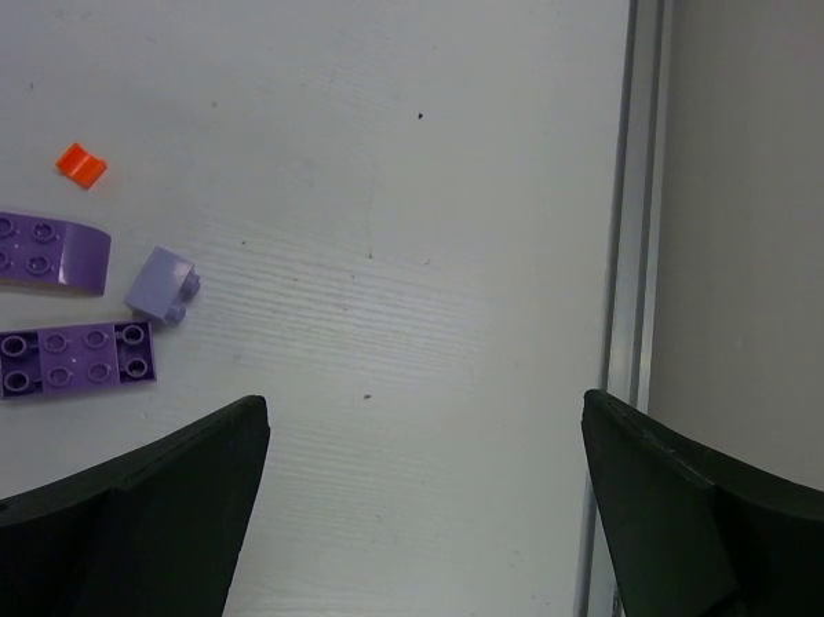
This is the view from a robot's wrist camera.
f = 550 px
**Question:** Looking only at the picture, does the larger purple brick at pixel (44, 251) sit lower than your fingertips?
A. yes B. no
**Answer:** B

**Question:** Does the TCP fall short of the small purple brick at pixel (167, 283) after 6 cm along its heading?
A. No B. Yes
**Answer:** B

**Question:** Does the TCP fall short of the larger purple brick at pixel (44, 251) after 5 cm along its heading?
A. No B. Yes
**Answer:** B

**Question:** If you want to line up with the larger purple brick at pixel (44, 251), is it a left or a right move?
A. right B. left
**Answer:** B

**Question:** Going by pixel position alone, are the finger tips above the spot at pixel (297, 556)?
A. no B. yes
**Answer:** B

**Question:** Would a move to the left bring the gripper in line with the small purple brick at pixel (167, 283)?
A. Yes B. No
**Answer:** A

